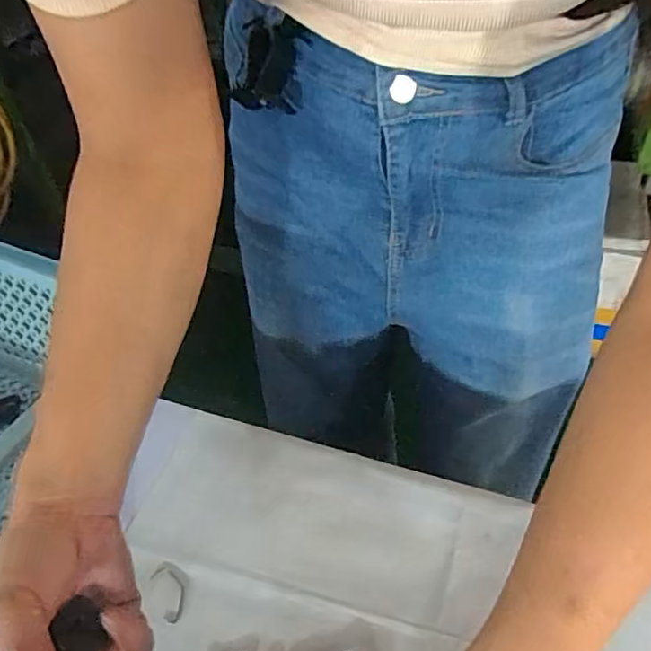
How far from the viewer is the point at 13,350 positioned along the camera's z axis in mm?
501

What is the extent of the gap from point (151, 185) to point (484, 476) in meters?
0.425

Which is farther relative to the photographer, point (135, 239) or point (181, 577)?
point (181, 577)

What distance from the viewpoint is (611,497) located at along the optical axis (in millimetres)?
230

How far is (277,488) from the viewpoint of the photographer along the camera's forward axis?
0.408 m

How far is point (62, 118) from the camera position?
1.614 m

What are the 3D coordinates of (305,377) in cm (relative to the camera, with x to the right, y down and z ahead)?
(-2.2, 5.9, 61.0)

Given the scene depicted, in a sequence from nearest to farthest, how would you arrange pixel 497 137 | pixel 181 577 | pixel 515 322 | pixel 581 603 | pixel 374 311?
pixel 581 603
pixel 181 577
pixel 497 137
pixel 515 322
pixel 374 311

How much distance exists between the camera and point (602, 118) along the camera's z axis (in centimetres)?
43.7

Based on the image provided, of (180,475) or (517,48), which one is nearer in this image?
(517,48)

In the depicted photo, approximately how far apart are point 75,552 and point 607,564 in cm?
24.7

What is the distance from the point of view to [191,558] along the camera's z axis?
371mm

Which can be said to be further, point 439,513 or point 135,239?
point 439,513

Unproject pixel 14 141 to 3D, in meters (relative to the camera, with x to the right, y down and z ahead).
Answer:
(-0.824, -0.479, 1.540)

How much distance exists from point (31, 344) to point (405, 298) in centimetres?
32.6

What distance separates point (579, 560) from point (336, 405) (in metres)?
0.387

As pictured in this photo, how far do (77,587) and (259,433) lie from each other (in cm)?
19.5

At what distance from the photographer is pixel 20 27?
1511 mm

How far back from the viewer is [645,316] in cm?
25.7

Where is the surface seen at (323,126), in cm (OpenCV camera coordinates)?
(-0.2, -14.0, 42.3)

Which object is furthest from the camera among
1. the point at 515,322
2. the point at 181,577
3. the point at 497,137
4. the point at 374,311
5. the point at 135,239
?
the point at 374,311

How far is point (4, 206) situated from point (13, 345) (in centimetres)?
122.2

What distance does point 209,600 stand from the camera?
0.350 meters
